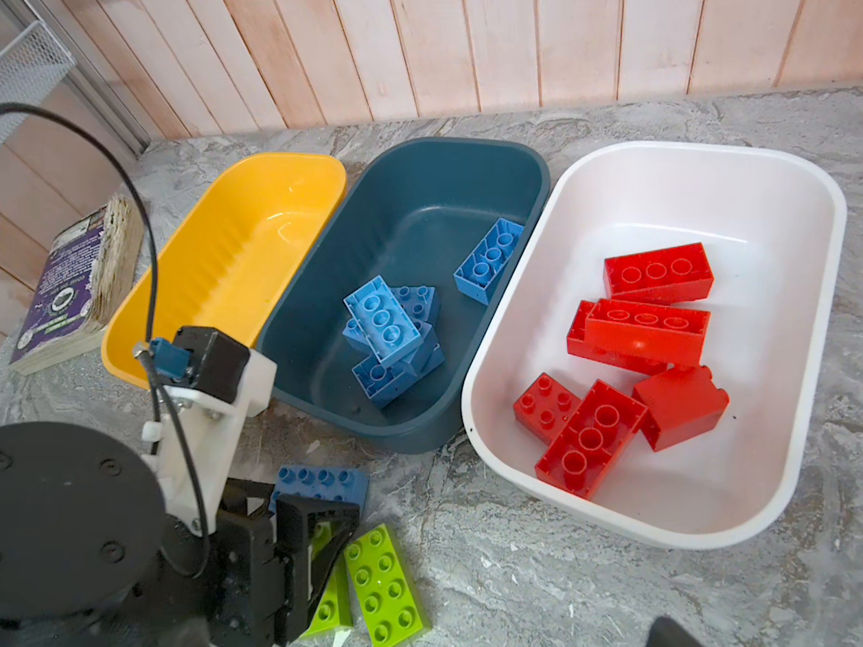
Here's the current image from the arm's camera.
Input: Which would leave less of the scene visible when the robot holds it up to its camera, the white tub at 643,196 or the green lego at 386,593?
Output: the white tub
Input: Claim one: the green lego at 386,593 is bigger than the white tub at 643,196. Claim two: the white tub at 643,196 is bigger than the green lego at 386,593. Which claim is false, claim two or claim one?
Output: claim one
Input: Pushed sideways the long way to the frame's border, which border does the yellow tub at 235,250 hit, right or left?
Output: right
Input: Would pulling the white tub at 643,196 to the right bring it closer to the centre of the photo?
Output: no
